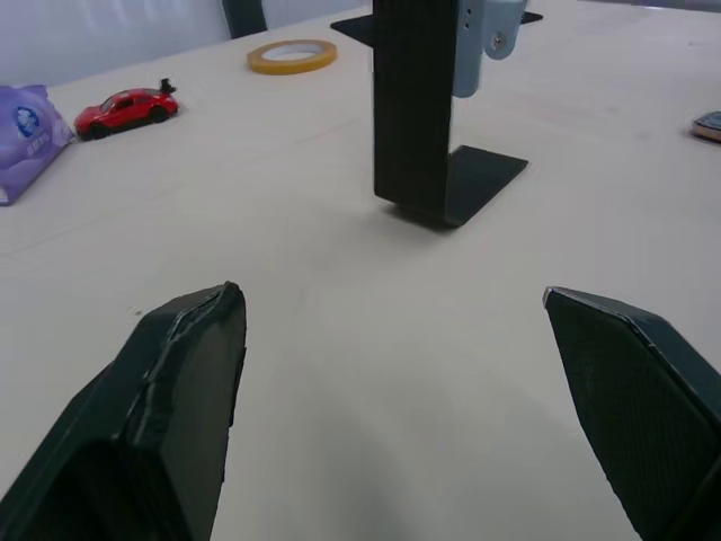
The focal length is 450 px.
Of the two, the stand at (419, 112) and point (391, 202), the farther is point (391, 202).
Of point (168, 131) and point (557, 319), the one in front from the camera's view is point (557, 319).
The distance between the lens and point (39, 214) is thirteen inches.
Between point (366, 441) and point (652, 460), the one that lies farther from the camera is point (366, 441).
